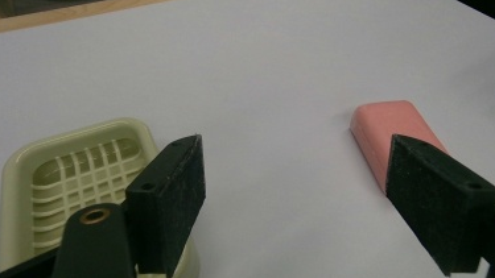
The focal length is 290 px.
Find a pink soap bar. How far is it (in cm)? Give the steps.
Pixel: (384, 119)
Endpoints: (364, 155), (420, 116)
Apparent size = √((420 - 364)² + (155 - 116)²) = 68 px
True size ≈ 5.6 cm
Distance = focal length · true size / apparent size = 290 · 5.6 / 68 = 23.9 cm
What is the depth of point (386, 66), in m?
0.32
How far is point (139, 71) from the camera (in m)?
0.28
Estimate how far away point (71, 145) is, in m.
0.19
